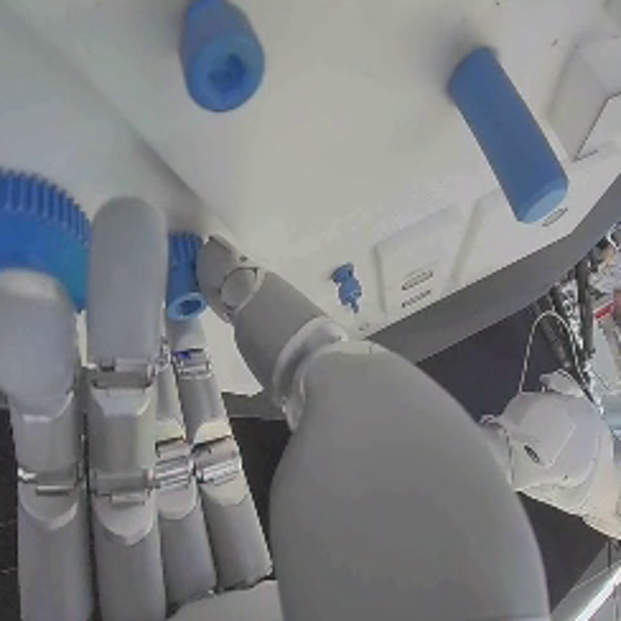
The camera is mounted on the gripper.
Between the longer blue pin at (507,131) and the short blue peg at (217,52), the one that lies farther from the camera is the longer blue pin.
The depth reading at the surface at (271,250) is 13.6 centimetres.
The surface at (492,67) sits 7.9 centimetres from the camera.
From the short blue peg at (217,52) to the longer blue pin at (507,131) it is 7.0 centimetres.
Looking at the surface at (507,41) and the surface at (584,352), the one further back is the surface at (584,352).
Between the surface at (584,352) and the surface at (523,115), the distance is 81.6 centimetres.
